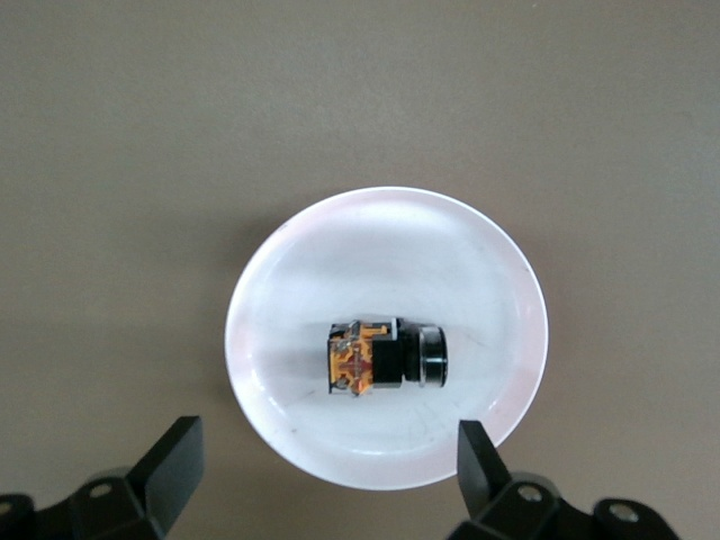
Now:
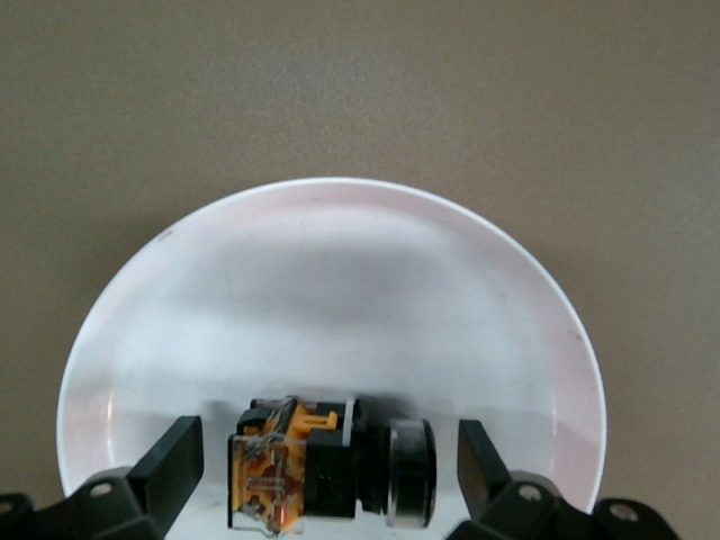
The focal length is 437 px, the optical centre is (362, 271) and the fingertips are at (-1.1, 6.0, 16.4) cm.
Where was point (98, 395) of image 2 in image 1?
[241, 327]
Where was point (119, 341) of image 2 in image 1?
[251, 294]
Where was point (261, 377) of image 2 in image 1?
[336, 309]
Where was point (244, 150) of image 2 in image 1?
[318, 172]
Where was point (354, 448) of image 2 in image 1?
[399, 342]
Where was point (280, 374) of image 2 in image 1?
[348, 306]
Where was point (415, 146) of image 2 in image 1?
[423, 162]
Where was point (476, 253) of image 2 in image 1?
[464, 225]
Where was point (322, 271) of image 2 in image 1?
[370, 242]
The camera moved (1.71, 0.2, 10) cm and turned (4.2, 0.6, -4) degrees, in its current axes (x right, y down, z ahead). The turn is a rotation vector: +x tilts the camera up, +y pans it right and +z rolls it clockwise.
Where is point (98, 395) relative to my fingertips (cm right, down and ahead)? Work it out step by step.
Match in image 1: (241, 327)
Lens distortion: small
With the camera's turn undone = (241, 327) rotated by (-4.2, -0.6, 4) degrees = (230, 351)
Disparity in x = 230 − 98 = 132 px
Pixels from centre = 230 − 362 = -132 px
Depth = (focal length × move right − pixels from centre × move ahead) ÷ disparity = (437 × 1.71 − (-132) × 10) ÷ 132 = (747.27 − (-1320)) ÷ 132 = 2067.27 ÷ 132 = 15.7 cm
Right of the camera = (x − centre x) × depth ÷ focal length = (98 − 362) × 15.7 ÷ 437 = -9.5 cm
Down from the camera = (y − centre y) × depth ÷ focal length = (395 − 271) × 15.7 ÷ 437 = 4.5 cm
Offset = (right, down, depth) − fingertips = (-9.5, 4.5, 15.7) − (-1.1, 6.0, 16.4) = (-8.4, -1.5, -0.7) cm
Between the fingers? no
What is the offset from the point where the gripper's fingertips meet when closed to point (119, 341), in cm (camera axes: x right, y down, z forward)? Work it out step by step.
Match in image 1: (251, 294)
Lens distortion: small
With the camera's turn undone = (251, 294) rotated by (-4.2, -0.6, 4) degrees = (243, 318)
Disparity in x = 243 − 119 = 124 px
Pixels from centre = 243 − 362 = -119 px
Depth = (focal length × move right − pixels from centre × move ahead) ÷ disparity = (437 × 1.71 − (-119) × 10) ÷ 124 = (747.27 − (-1190)) ÷ 124 = 1937.27 ÷ 124 = 15.6 cm
Right of the camera = (x − centre x) × depth ÷ focal length = (119 − 362) × 15.6 ÷ 437 = -8.7 cm
Down from the camera = (y − centre y) × depth ÷ focal length = (341 − 271) × 15.6 ÷ 437 = 2.5 cm
Offset = (right, down, depth) − fingertips = (-8.7, 2.5, 15.6) − (-1.1, 6.0, 16.4) = (-7.6, -3.5, -0.8) cm
Between the fingers? no
